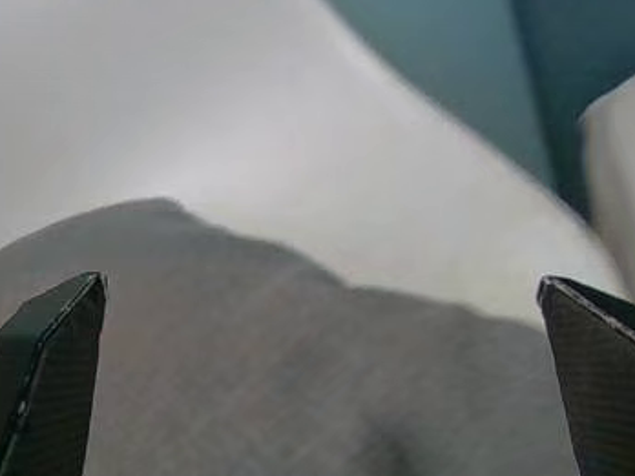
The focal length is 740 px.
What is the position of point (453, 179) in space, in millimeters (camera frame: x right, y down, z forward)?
(82, -36, 460)

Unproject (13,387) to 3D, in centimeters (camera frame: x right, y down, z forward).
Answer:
(-3.3, 1.6, 7.9)

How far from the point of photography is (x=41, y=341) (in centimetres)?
8.5

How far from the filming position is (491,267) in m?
0.40

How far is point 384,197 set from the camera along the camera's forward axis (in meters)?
0.47

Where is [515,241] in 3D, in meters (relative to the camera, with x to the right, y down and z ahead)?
(0.106, 0.001, 0.407)

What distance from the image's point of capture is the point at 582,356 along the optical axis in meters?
0.10

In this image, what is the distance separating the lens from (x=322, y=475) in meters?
0.23

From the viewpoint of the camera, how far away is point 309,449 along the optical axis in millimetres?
233

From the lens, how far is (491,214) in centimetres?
42.8

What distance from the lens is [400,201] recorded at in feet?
1.51

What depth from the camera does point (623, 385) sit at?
0.300ft
